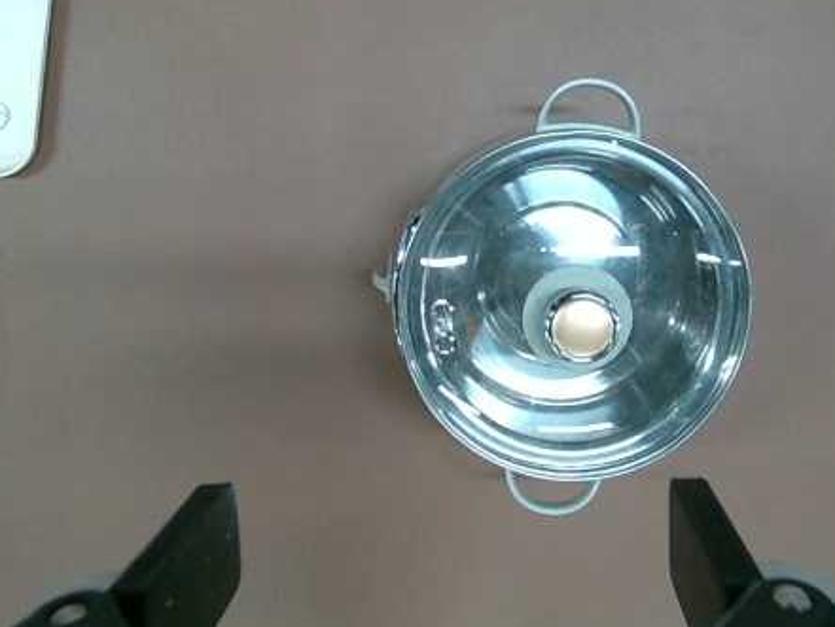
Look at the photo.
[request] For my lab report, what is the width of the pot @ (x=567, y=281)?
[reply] 24.2 cm
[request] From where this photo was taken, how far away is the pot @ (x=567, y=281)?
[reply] 46.5 cm
